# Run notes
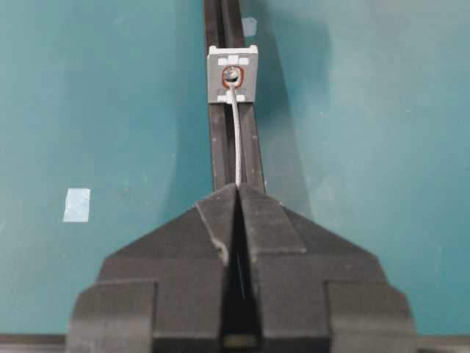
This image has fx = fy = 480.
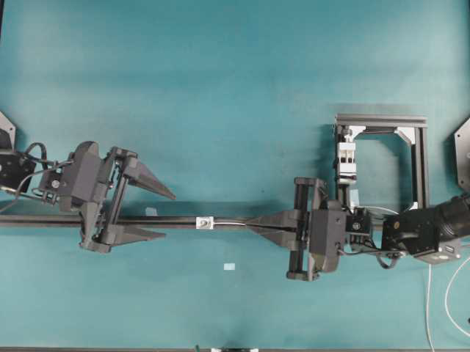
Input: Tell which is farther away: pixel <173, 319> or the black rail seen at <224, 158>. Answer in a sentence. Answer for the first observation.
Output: The black rail seen at <224, 158> is farther.
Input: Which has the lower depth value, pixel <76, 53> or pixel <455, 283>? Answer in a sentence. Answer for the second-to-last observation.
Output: Pixel <455, 283> is the nearer one.
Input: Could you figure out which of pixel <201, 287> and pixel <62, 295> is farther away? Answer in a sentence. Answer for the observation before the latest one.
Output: Pixel <62, 295> sits farther back.
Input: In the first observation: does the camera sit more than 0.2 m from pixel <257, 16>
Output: yes
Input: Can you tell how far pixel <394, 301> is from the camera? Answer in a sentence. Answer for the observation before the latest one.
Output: It's roughly 0.079 m from the lens.
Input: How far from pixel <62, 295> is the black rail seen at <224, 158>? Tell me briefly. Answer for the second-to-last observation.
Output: About 0.085 m.
